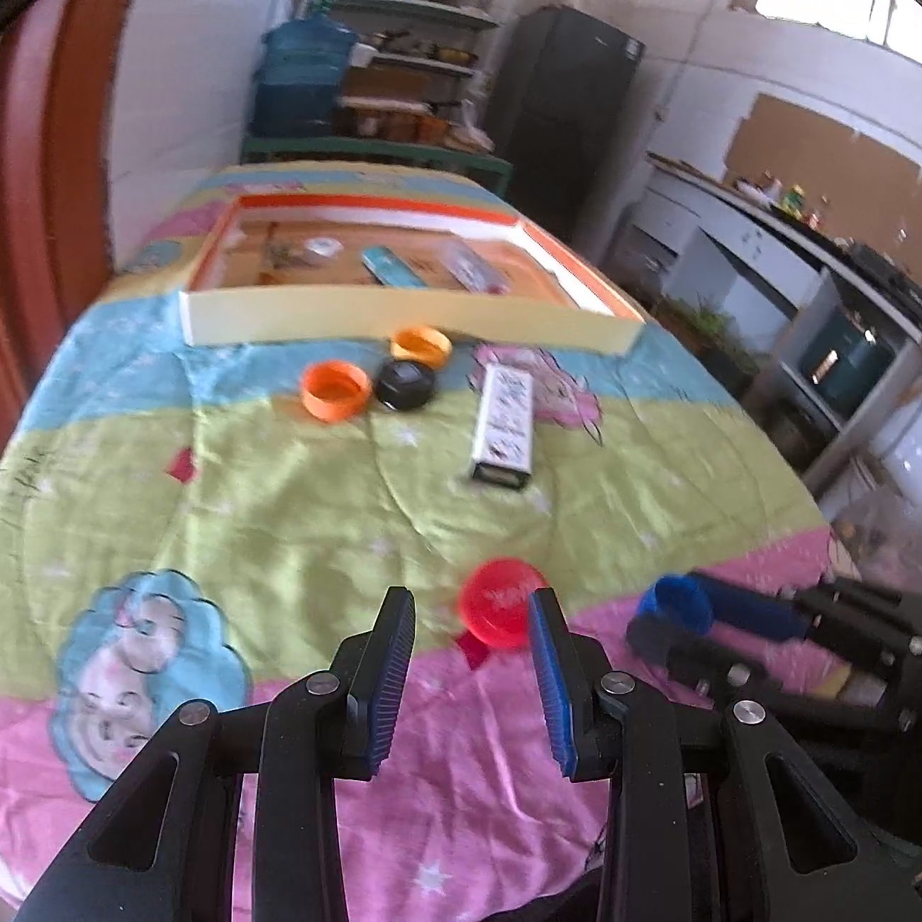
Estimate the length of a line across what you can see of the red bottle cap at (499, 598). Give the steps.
Physical size ≈ 3.1 cm
Edge pixels: (484, 645), (512, 558)
Apparent size = √((512 − 484)² + (645 − 558)²) = 91 px
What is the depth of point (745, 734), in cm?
5.7
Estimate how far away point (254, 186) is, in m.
0.439
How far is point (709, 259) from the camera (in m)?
1.275
